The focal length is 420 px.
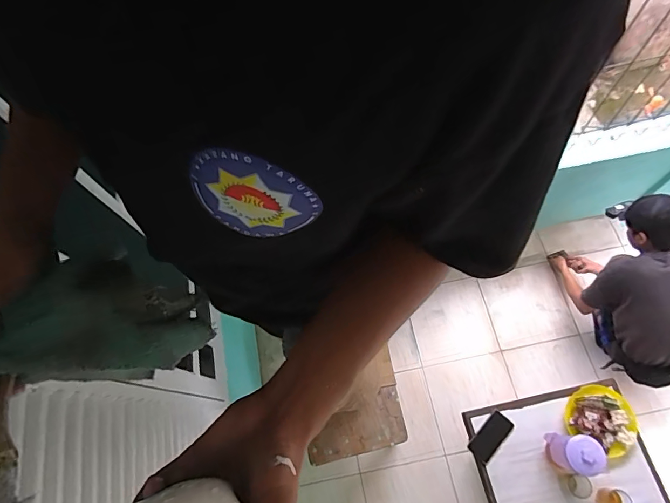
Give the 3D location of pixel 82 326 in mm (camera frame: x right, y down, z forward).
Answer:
(-210, 62, 352)

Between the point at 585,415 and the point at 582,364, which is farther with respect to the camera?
the point at 582,364

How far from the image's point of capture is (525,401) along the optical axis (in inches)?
57.01

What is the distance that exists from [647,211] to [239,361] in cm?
186.3

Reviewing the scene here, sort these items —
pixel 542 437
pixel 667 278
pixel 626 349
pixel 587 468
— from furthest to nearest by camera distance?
pixel 626 349
pixel 667 278
pixel 542 437
pixel 587 468

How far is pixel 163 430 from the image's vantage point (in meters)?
1.018

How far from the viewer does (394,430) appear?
166.6 cm

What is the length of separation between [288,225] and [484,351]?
209.3cm

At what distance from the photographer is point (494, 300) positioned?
7.206 feet

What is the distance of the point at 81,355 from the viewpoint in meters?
0.340

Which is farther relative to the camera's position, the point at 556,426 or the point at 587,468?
the point at 556,426

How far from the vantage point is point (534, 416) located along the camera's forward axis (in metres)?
1.387

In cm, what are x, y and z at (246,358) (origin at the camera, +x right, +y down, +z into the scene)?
(-43.7, 52.8, 209.8)

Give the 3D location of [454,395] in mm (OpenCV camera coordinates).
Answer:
(574, 690, 2033)

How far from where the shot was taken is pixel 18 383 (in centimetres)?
33.2

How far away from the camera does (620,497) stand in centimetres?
125.9

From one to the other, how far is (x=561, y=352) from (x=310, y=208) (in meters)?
2.243

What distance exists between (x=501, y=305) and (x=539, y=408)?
2.746 ft

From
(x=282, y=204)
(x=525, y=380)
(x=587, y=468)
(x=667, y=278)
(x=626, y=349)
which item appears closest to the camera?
(x=282, y=204)

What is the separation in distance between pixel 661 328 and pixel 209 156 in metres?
1.979

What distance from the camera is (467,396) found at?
202.7 cm

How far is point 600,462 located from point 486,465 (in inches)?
12.71

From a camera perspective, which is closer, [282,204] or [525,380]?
[282,204]
